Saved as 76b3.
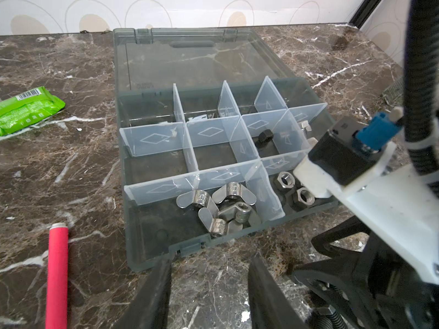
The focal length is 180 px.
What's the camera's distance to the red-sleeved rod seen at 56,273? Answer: 16.6 centimetres.
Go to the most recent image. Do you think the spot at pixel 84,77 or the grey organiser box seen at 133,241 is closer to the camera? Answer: The grey organiser box seen at 133,241.
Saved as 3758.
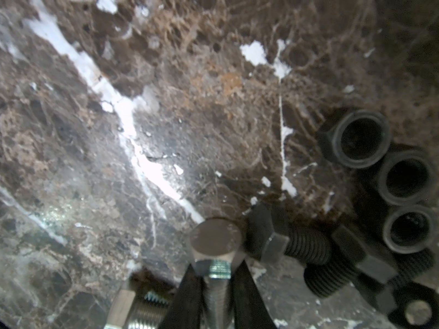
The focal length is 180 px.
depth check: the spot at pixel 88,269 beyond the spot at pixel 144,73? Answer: Yes.
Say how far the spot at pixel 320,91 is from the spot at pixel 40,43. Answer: 12.3 centimetres.
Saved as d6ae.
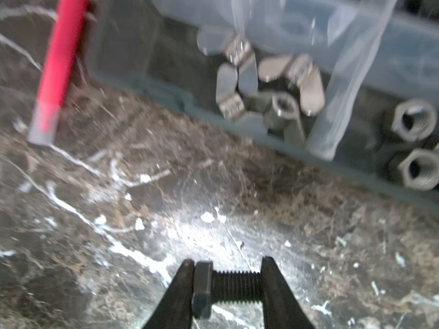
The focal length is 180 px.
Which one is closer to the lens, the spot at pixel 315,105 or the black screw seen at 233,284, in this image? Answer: The black screw seen at 233,284.
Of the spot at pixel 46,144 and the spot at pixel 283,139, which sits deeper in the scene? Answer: The spot at pixel 46,144.
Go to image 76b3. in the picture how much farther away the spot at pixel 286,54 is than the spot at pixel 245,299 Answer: 23.7 centimetres.
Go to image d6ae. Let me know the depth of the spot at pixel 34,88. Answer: 18.6 centimetres.
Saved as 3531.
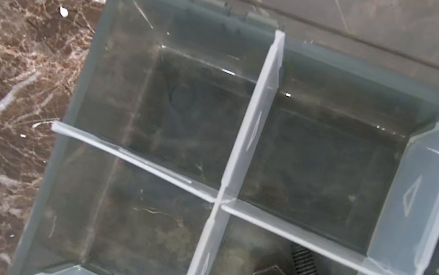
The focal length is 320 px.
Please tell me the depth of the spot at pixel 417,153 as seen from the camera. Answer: 14.0 centimetres.
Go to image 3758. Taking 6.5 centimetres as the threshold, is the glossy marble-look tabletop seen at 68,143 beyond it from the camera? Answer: Yes.
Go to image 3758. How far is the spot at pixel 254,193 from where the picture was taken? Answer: 8.9 centimetres.
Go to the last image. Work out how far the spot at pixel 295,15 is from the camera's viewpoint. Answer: 18.2 centimetres.
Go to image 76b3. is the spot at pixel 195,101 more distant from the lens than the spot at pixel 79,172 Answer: Yes.
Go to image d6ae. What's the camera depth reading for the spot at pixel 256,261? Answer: 15.1 centimetres.
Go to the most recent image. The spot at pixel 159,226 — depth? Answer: 17.3 centimetres.
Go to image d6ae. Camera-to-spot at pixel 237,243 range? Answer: 15.4 centimetres.
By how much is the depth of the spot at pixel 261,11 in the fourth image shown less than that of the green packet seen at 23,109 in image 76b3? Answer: 3.9 centimetres.
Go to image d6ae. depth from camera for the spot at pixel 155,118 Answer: 16.3 centimetres.
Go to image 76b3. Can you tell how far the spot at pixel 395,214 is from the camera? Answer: 11.9 centimetres.
